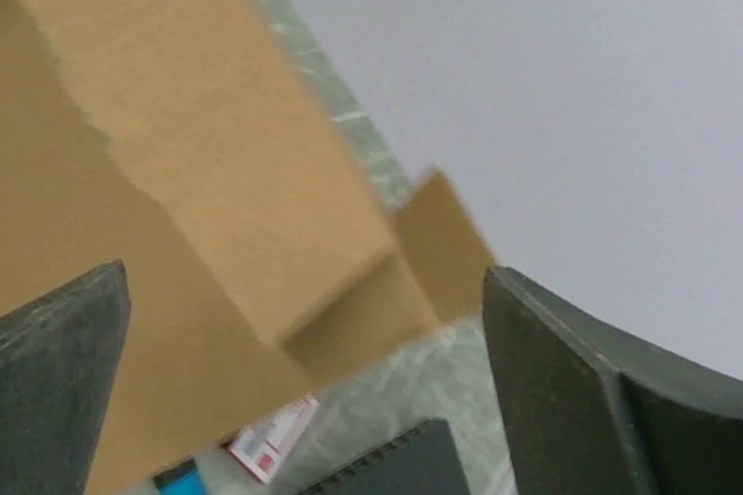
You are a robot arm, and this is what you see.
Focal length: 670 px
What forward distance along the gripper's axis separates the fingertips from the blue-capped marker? 4.7 cm
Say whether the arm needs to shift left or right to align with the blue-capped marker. left
